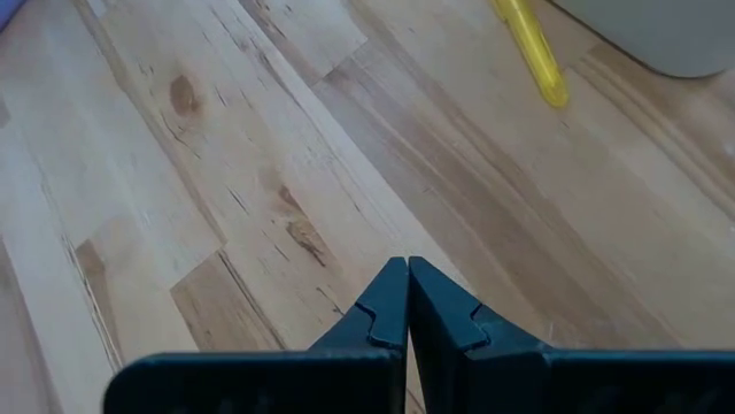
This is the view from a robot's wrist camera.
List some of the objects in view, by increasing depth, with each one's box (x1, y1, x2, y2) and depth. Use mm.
- gray plastic container: [552, 0, 735, 77], 159 mm
- yellow highlighter: [490, 0, 568, 108], 184 mm

